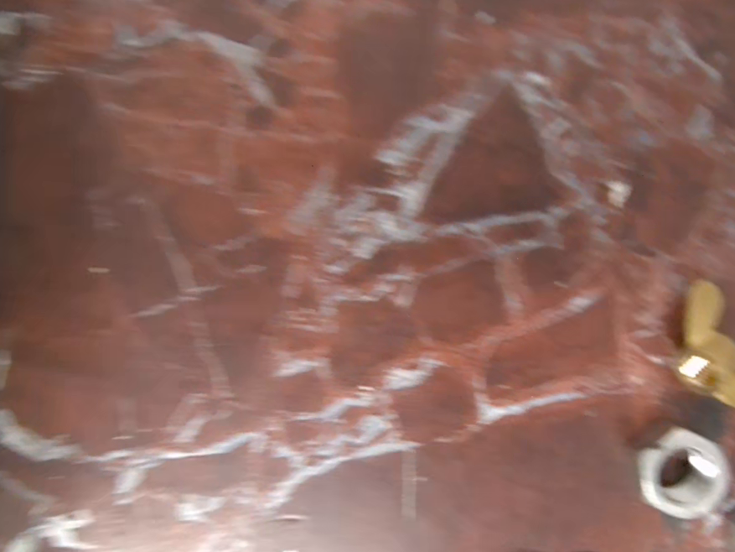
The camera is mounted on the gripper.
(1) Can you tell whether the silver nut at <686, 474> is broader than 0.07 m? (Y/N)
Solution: N.
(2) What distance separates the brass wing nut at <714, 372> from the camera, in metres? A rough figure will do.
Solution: 0.16 m.
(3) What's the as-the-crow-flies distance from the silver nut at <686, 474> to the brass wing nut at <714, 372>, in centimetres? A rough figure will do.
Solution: 3 cm.
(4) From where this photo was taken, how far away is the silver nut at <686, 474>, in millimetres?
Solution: 176 mm.
